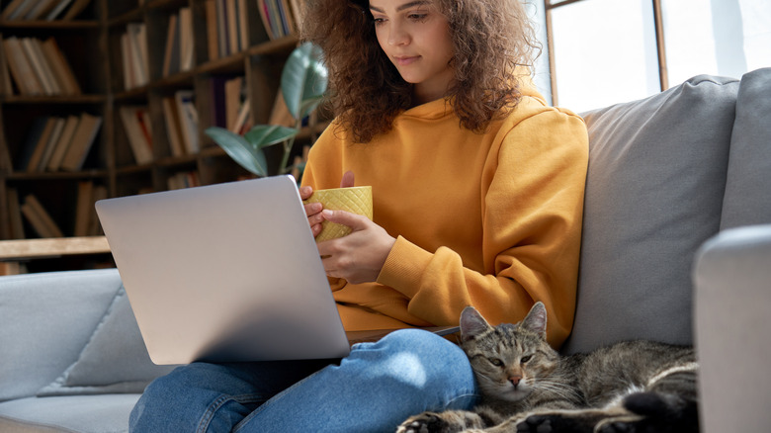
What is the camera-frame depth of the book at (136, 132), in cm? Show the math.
Edge pixels: (130, 106), (149, 162)
Actual span parallel to the image plane ~ 35.4 cm
Span in pixels = sqrt((149 - 130)**2 + (162 - 106)**2) = 59 px
Focal length ~ 680 px
Distance = focal length * actual span / span in pixels = 680 * 35.4 / 59 = 408.0 cm
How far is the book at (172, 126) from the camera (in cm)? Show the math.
Edge pixels: (166, 96), (179, 156)
Actual span parallel to the image plane ~ 34.9 cm
Span in pixels = sqrt((179 - 166)**2 + (156 - 96)**2) = 61 px
Distance = focal length * actual span / span in pixels = 680 * 34.9 / 61 = 389.0 cm
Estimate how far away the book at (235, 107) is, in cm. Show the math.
Edge pixels: (234, 78), (231, 130)
Actual span parallel to the image plane ~ 26.9 cm
Span in pixels = sqrt((234 - 231)**2 + (130 - 78)**2) = 52 px
Distance = focal length * actual span / span in pixels = 680 * 26.9 / 52 = 351.8 cm
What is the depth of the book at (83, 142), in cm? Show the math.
Edge pixels: (92, 115), (70, 171)
Actual span parallel to the image plane ~ 36.5 cm
Span in pixels = sqrt((92 - 70)**2 + (171 - 115)**2) = 60 px
Distance = focal length * actual span / span in pixels = 680 * 36.5 / 60 = 413.7 cm
